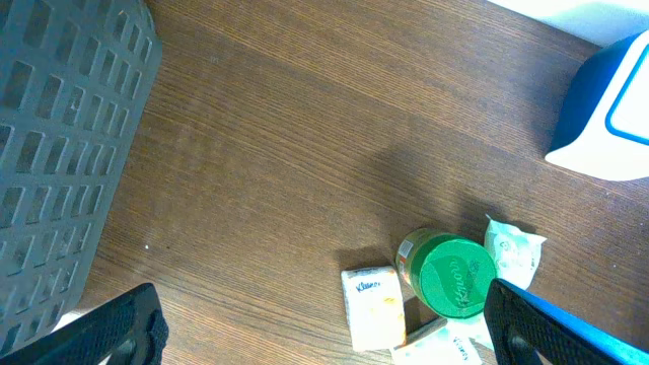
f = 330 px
* **the dark grey basket at [82, 49] left-right relation to gripper:** Left.
* **gripper approach distance the dark grey basket at [82, 49]:** 173 mm.
* **Up or down in image to aim the gripper at the dark grey basket at [82, 49]:** Up.
